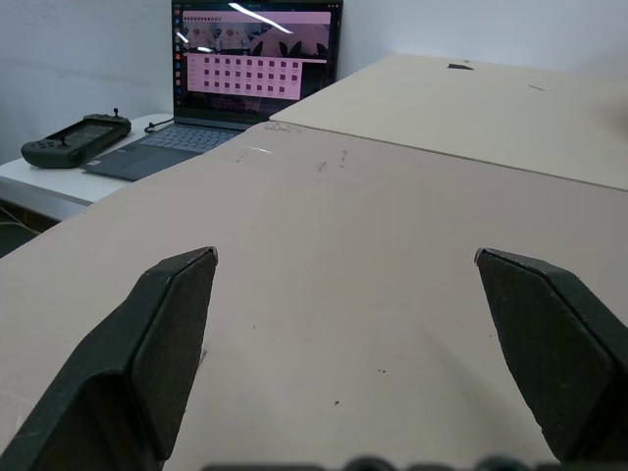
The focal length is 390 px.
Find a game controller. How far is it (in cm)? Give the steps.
Position in the image: (73, 141)
Opposite edges: (30, 164), (128, 120)
Size in the image = sqrt((128 - 30)^2 + (164 - 120)^2) = 107 px
True size ≈ 18.4 cm
Depth = focal length * true size / size in the image = 390 * 18.4 / 107 = 67.1 cm
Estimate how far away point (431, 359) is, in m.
0.133
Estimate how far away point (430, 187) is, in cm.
24.4
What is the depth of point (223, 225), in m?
0.200
